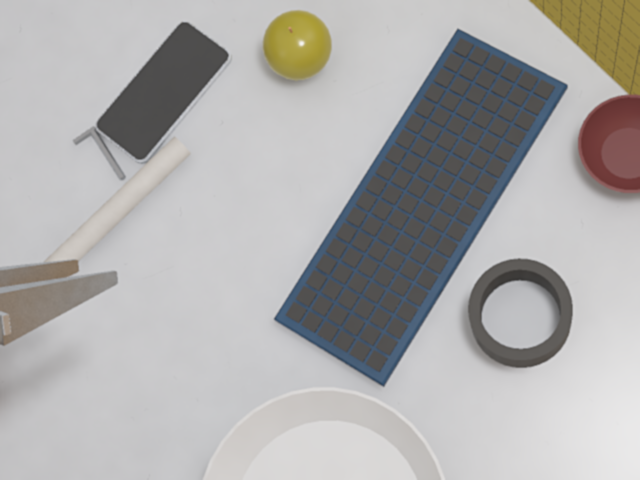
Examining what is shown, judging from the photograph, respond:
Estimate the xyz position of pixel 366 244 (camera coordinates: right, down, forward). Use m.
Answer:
(0.047, 0.005, 1.287)

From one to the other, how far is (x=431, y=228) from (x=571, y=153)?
161mm

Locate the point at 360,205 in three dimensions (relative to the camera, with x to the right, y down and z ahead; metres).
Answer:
(0.041, -0.035, 1.298)

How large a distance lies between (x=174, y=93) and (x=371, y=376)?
1.227ft

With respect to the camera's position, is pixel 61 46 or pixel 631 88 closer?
pixel 61 46

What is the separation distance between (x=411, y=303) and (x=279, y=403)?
163 millimetres

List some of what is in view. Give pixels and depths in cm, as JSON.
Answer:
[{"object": "keyboard", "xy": [420, 206], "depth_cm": 128.8}, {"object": "phone", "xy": [163, 92], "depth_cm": 137.4}]

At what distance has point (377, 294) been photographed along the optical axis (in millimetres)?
1272

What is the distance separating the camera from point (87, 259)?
4.425ft

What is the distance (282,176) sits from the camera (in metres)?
1.337

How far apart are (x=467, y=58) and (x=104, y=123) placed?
39.2 centimetres

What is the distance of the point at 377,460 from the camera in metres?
1.244

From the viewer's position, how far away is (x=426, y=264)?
50.19 inches

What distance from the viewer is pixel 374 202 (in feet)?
4.255

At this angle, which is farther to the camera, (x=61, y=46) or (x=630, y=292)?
(x=61, y=46)

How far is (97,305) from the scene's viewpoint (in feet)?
4.377

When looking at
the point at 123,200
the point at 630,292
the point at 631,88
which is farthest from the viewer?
the point at 631,88

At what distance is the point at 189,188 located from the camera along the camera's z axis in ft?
4.431
